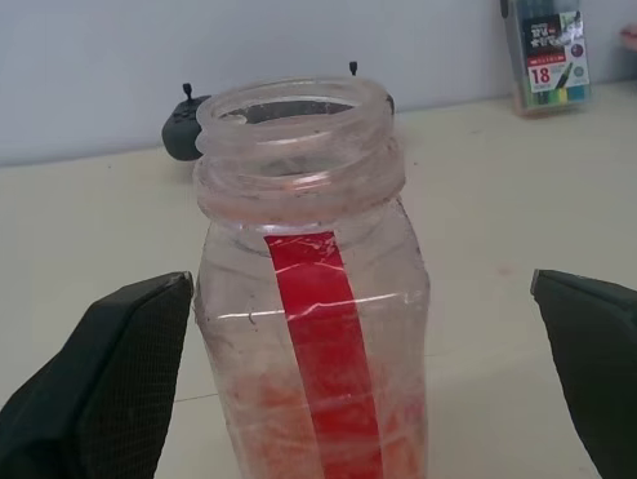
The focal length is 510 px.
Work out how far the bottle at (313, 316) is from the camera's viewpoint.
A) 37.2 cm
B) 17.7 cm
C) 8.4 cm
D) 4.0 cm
C) 8.4 cm
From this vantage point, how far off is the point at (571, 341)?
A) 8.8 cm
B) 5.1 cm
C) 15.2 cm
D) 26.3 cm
A) 8.8 cm
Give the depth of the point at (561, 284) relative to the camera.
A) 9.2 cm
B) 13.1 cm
A) 9.2 cm
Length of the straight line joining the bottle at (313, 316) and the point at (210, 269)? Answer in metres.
0.021 m
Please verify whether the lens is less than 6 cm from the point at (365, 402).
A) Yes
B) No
B) No
